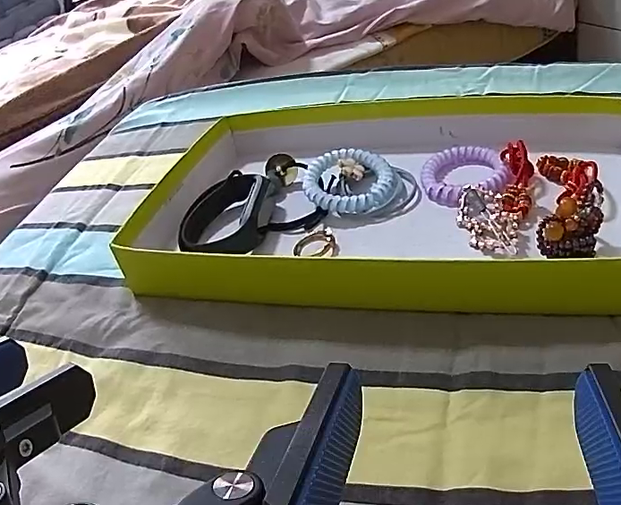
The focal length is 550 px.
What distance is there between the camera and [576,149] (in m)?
0.305

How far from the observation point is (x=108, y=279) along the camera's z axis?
1.072 feet

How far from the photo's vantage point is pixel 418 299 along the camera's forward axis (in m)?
0.235

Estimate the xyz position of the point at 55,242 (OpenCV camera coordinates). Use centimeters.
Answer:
(-19.1, -0.6, 37.7)

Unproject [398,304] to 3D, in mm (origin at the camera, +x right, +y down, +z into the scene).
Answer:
(39, 23, 242)

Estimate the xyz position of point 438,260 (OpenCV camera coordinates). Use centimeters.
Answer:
(5.1, 0.3, 21.6)

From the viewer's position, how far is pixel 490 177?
290 mm

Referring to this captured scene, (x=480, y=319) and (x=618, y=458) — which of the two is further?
(x=480, y=319)

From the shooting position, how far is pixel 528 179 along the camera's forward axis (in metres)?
0.284

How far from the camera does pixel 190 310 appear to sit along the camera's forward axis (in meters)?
0.284

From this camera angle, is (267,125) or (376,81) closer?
(267,125)

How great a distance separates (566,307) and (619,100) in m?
0.157

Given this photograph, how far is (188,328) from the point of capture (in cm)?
27.5

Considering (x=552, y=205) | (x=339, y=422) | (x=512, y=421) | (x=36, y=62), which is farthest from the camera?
(x=36, y=62)

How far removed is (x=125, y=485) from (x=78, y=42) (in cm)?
138.5

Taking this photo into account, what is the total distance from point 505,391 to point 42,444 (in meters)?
0.165

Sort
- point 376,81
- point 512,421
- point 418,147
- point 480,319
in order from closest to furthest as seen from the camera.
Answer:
point 512,421
point 480,319
point 418,147
point 376,81

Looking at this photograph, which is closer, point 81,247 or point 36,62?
point 81,247

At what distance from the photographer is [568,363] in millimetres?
197

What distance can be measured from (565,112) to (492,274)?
15.5 cm

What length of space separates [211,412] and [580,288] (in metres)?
0.165

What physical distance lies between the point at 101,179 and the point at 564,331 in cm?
38.0

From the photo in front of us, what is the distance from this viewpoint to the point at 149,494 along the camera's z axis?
20.5cm
